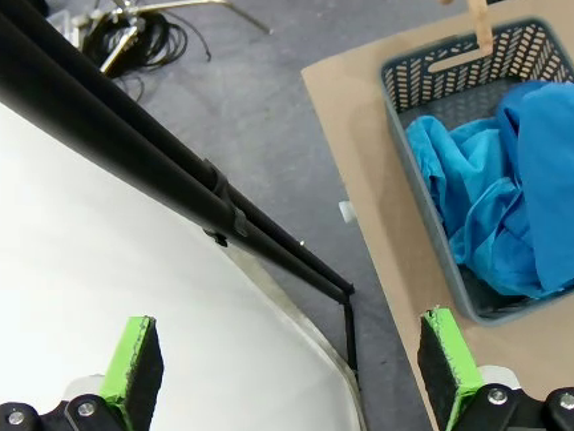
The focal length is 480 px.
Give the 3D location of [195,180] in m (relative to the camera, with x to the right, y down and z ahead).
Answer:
(-0.062, -0.024, 0.325)

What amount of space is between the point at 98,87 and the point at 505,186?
41.8 cm

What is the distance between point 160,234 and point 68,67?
92.6 cm

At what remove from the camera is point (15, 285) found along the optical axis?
0.476 metres

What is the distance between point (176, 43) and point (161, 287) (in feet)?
4.244

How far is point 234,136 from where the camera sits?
1650 millimetres

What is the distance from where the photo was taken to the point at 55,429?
0.092 meters

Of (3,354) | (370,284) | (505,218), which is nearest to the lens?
(3,354)

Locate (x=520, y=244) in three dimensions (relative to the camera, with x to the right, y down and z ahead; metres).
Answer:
(0.238, 0.032, 0.455)

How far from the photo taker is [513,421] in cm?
9.2

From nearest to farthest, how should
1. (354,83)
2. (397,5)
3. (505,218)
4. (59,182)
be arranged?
(505,218) < (354,83) < (59,182) < (397,5)

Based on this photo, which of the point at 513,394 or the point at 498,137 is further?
the point at 498,137

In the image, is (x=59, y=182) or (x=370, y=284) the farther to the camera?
(x=370, y=284)

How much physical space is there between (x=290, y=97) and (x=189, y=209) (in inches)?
54.61

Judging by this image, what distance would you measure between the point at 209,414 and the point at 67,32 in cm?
181.2

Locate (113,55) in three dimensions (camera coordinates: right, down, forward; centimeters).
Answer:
(-67.8, -60.7, 171.7)

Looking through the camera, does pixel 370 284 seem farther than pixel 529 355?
Yes

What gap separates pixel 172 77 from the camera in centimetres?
176.9

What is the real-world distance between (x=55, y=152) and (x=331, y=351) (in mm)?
907

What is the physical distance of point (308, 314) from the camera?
1.449 meters

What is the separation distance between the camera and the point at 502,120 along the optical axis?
48.3 cm

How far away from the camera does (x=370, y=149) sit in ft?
2.012

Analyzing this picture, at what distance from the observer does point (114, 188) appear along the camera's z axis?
1092 mm
